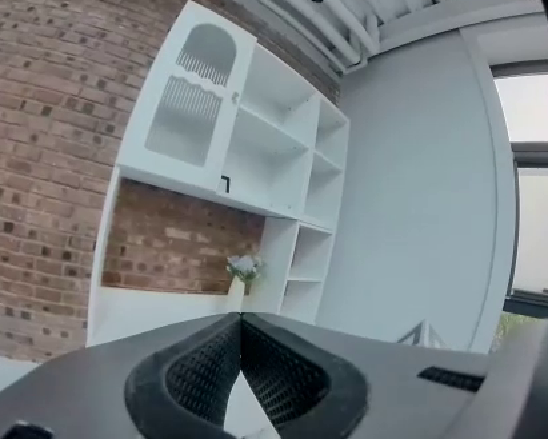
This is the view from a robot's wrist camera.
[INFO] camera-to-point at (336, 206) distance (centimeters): 106.4
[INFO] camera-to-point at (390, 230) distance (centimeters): 117.7
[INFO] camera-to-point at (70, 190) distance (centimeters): 50.8
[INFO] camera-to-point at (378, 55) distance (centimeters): 133.2
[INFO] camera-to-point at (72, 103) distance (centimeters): 46.4
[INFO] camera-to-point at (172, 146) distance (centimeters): 48.6
